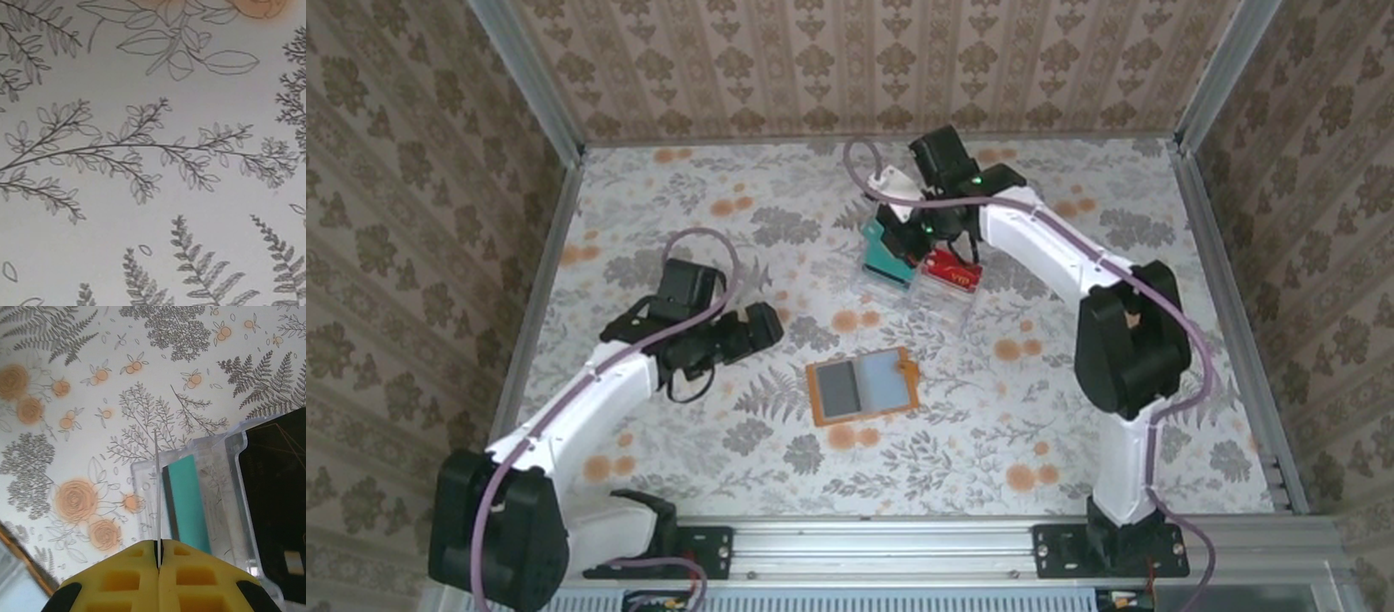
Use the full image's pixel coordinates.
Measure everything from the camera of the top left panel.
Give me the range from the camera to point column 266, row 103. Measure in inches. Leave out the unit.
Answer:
7.3
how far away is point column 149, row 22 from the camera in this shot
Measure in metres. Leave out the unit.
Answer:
0.172
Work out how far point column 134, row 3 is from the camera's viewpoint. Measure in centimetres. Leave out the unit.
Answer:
17.0
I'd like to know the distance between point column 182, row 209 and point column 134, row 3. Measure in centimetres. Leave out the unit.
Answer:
7.0
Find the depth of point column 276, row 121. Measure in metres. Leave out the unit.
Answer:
0.188
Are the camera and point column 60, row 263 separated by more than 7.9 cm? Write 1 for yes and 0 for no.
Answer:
1
